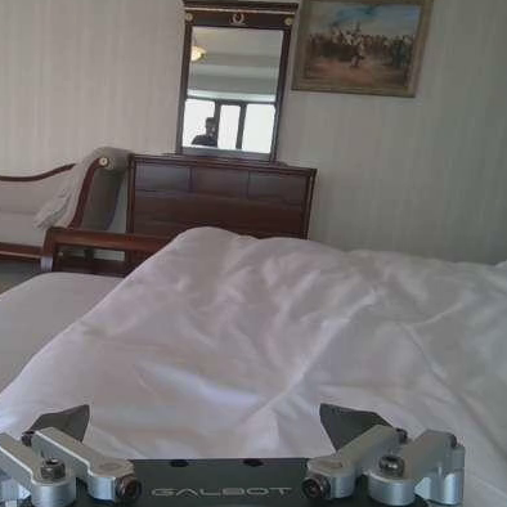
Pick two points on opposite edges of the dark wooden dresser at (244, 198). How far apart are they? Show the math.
Real size ≈ 112.5 cm
Opposite edges: (129, 195), (311, 201)
Size in the image = √((311 − 129)² + (201 − 195)²) = 182 px
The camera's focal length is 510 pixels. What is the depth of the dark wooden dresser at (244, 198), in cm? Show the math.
Distance = focal length × real size ÷ size in the image = 510 × 112.5 ÷ 182 = 315.2 cm
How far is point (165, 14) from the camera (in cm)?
337.0
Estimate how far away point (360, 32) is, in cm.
324.0
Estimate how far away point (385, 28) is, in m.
3.219
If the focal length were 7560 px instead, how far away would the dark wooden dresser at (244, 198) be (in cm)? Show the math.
Distance = focal length × real size ÷ size in the image = 7560 × 112.5 ÷ 182 = 4673.1 cm
